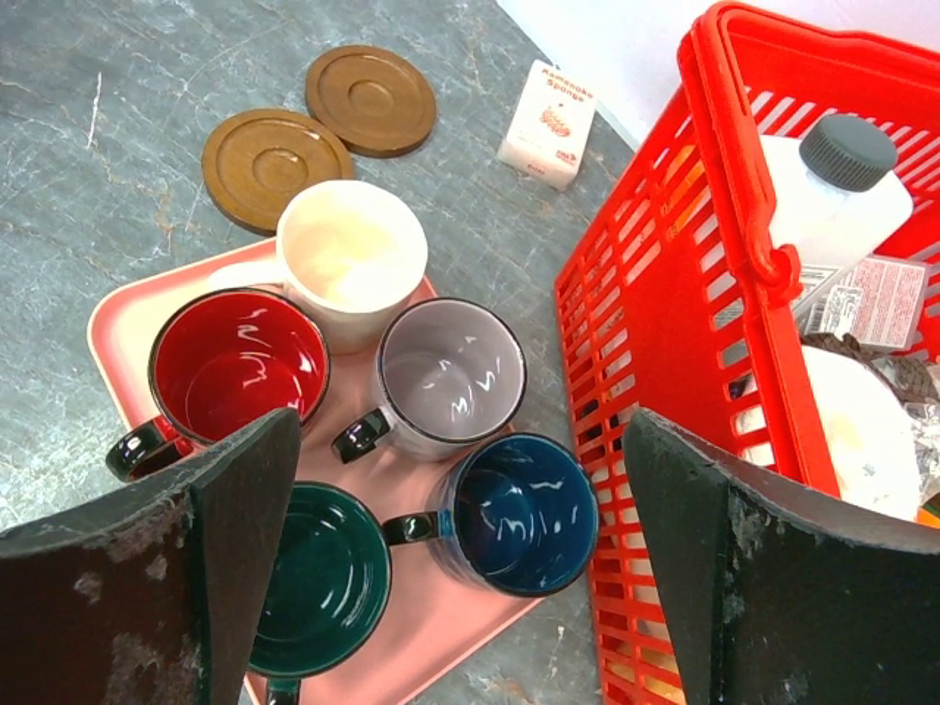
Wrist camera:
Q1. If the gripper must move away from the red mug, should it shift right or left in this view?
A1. right

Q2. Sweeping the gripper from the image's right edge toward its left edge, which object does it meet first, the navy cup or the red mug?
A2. the navy cup

